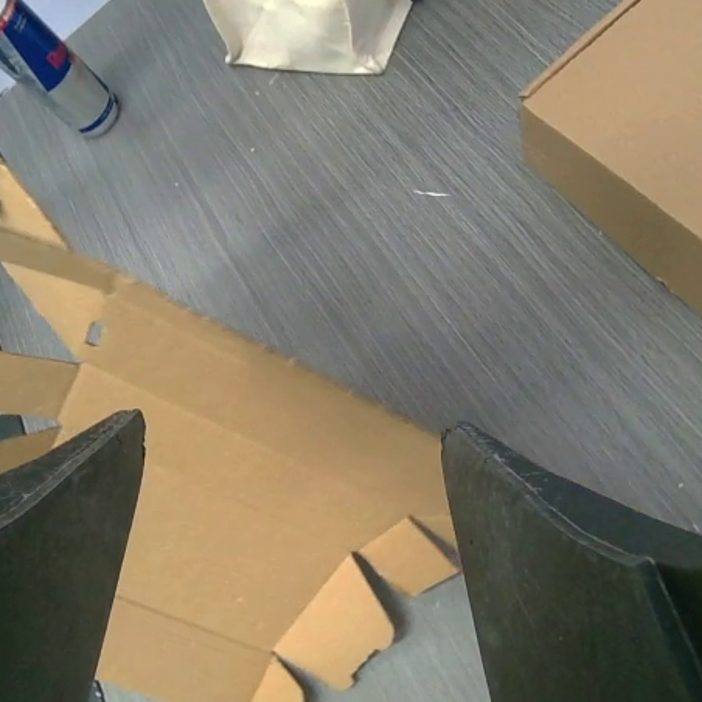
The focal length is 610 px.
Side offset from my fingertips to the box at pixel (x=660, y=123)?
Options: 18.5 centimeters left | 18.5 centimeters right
18.5 centimeters right
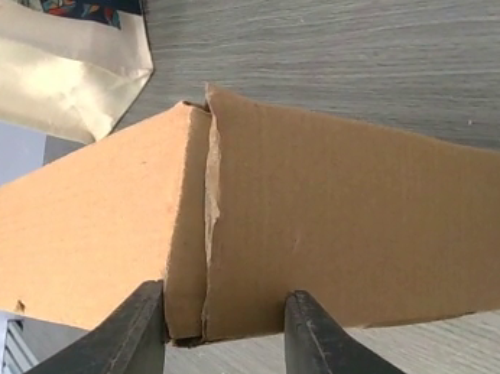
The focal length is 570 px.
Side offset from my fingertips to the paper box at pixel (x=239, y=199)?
0.3 centimeters right.
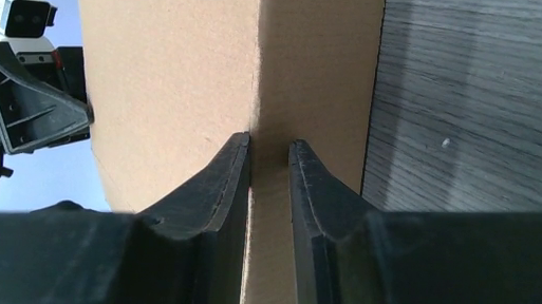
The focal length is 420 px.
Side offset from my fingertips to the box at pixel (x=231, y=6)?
1.3 centimeters left.
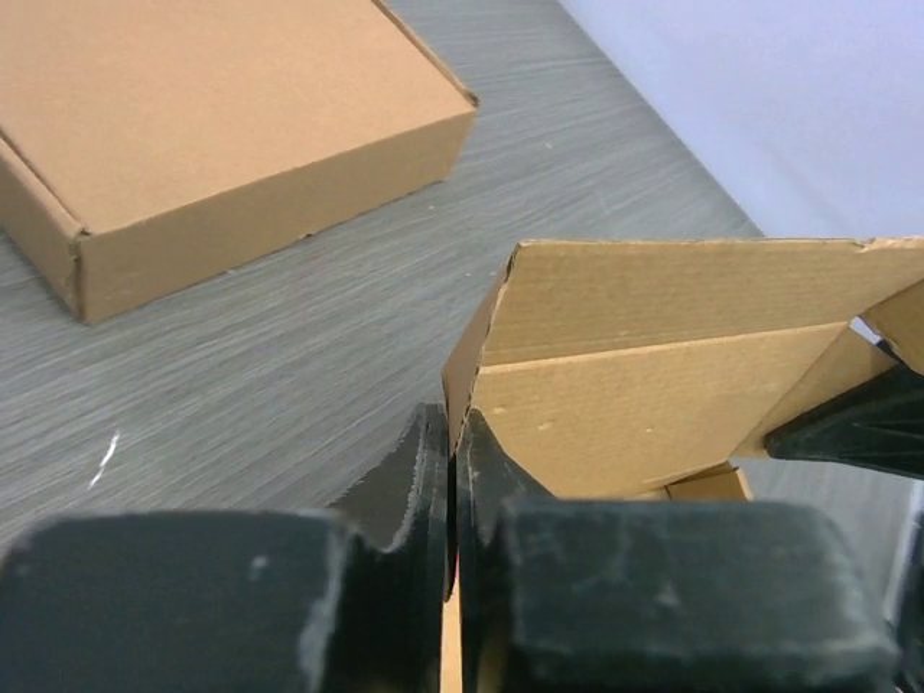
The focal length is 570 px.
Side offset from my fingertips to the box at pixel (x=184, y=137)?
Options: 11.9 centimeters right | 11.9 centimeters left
11.9 centimeters left
